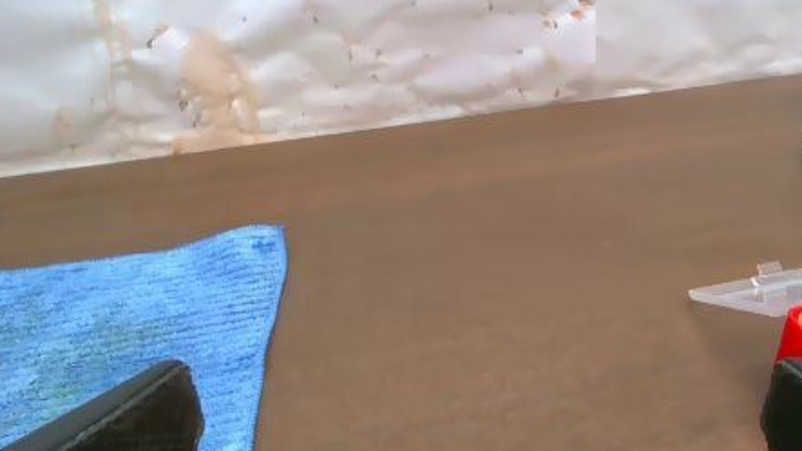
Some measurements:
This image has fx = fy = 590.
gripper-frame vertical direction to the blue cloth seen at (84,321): down
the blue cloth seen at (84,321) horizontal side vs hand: left
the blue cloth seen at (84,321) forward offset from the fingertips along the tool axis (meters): 0.204
